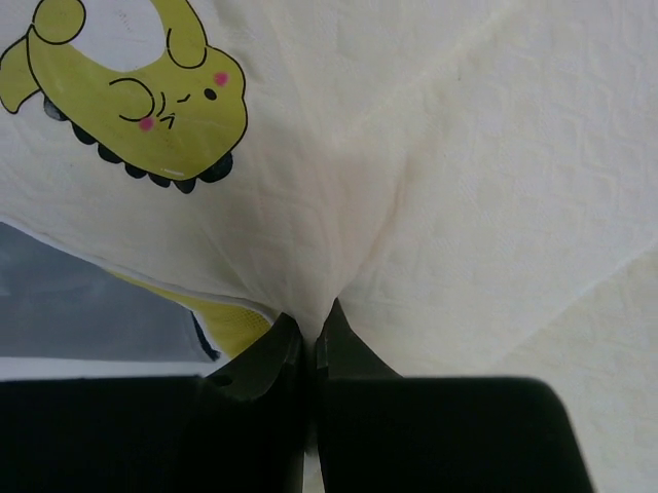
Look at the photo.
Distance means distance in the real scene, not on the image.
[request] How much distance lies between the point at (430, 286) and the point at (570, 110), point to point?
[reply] Close to 11.8 cm.
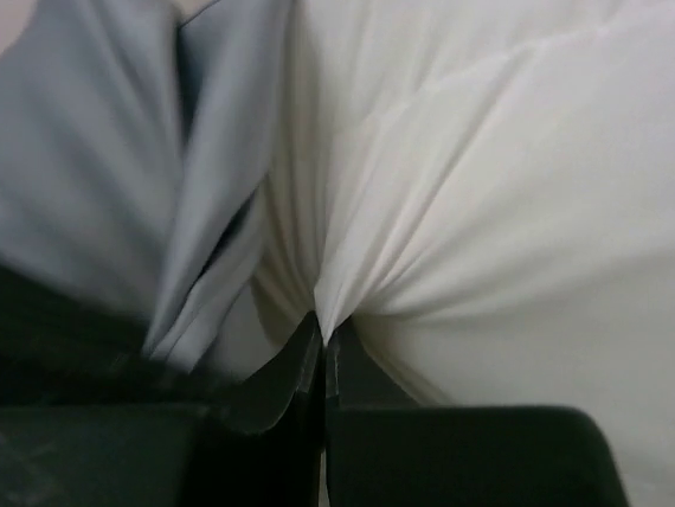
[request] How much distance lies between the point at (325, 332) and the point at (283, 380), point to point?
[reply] Close to 3.3 cm.
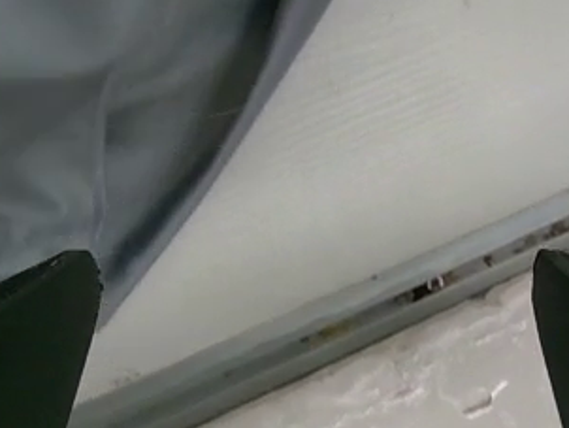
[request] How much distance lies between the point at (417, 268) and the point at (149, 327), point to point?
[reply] Close to 13.7 cm.
